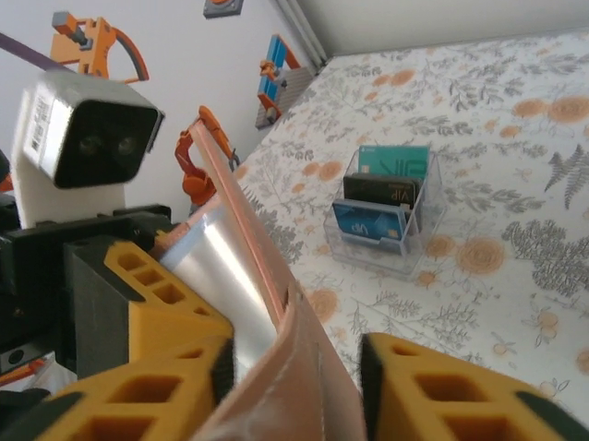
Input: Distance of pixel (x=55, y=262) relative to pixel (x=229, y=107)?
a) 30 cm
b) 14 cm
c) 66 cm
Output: c) 66 cm
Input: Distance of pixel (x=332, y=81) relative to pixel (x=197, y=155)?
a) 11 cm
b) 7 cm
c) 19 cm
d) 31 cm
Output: d) 31 cm
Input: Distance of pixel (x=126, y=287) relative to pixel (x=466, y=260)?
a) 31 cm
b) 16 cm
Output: a) 31 cm
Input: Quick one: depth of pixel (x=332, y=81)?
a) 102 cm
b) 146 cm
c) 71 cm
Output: c) 71 cm
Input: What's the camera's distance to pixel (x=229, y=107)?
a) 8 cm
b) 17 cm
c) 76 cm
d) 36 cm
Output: c) 76 cm
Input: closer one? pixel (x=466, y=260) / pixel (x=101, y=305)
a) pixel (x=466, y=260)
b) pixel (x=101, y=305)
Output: b) pixel (x=101, y=305)
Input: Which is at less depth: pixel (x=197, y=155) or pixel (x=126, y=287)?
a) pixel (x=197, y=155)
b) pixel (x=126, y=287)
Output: b) pixel (x=126, y=287)
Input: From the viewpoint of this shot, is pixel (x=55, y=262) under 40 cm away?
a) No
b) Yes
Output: b) Yes
